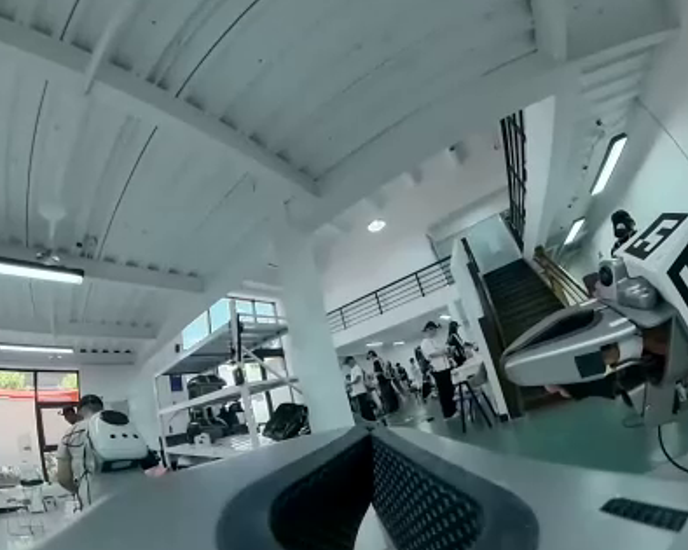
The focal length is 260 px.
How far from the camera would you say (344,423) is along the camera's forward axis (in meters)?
1.72

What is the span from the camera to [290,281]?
2.12 metres

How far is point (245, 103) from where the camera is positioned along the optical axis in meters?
1.45

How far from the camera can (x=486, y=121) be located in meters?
1.54

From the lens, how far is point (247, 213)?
2.35m

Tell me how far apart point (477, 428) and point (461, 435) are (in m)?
0.23

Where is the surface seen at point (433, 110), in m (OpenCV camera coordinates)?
(0.626, -1.221, 1.710)

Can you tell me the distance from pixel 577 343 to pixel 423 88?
2.00 meters

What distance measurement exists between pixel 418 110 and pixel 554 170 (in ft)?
6.03

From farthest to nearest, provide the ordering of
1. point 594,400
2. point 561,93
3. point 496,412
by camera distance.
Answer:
point 496,412, point 594,400, point 561,93

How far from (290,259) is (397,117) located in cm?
137.7

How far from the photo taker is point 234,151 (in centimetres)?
151.5

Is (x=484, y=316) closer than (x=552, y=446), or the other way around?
(x=552, y=446)

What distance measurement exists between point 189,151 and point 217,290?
1.71m

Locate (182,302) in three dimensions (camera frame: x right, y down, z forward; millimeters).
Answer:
(-2259, 354, 3425)

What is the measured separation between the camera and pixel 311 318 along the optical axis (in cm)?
199.9

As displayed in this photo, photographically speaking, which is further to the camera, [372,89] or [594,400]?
[594,400]

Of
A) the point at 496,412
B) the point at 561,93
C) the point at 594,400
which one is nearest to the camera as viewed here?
the point at 561,93

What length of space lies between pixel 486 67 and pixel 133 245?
3.27 metres

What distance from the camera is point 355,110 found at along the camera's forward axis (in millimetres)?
1672

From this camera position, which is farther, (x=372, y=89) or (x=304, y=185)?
(x=304, y=185)

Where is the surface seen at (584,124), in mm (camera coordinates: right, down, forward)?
(2506, -1712, 1972)

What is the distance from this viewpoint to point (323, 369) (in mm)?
1850
